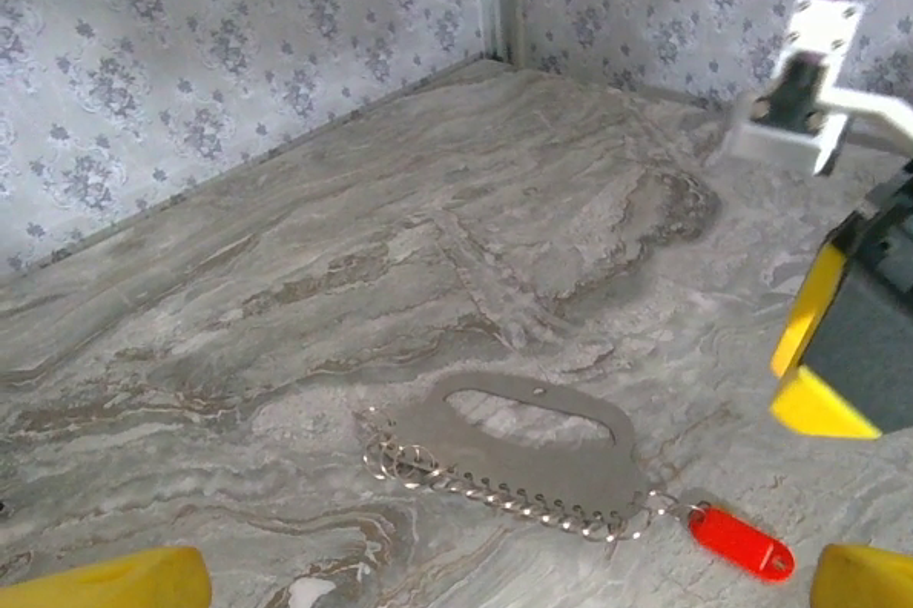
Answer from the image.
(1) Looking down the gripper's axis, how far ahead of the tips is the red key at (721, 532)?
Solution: 0.15 m
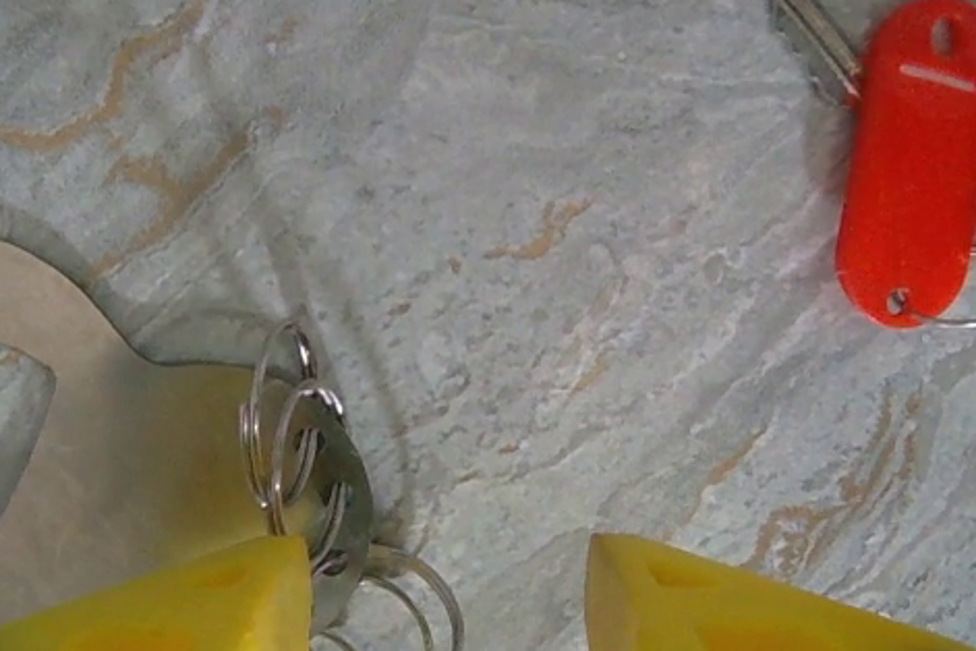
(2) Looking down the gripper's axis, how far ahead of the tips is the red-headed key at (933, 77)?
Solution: 0.05 m
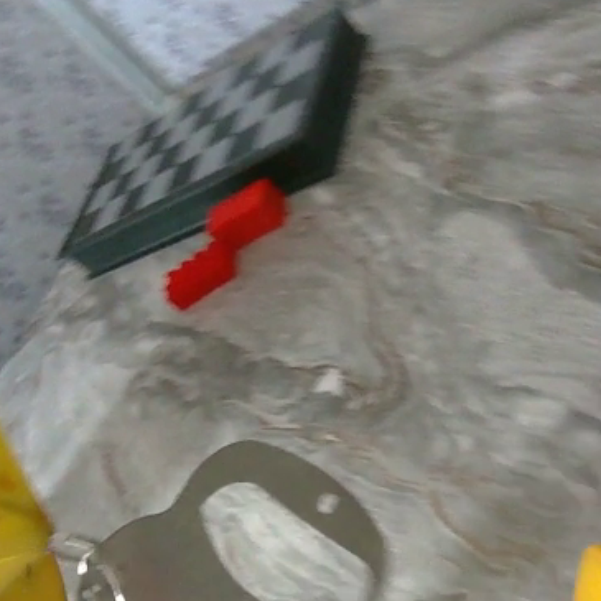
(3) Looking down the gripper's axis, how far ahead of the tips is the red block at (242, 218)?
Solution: 0.43 m
